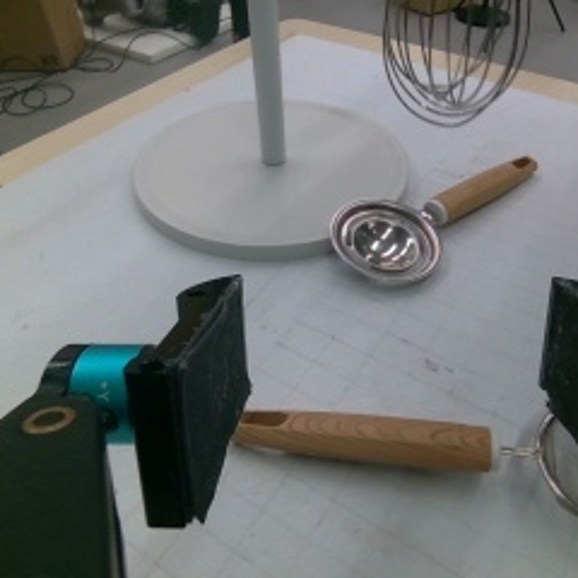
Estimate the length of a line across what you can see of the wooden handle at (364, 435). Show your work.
Actual span ≈ 2.0 cm
Edges: (362, 462), (367, 414)
Apparent span = sqrt((367 - 362)^2 + (462 - 414)^2) = 48 px
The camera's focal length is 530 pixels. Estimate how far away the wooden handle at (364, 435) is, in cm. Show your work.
Distance = focal length * actual span / apparent span = 530 * 2.0 / 48 = 22.1 cm
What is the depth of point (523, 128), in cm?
48.0
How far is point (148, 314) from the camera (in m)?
0.301
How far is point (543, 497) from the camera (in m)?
0.233
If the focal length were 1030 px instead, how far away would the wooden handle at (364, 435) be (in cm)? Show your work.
Distance = focal length * actual span / apparent span = 1030 * 2.0 / 48 = 42.9 cm
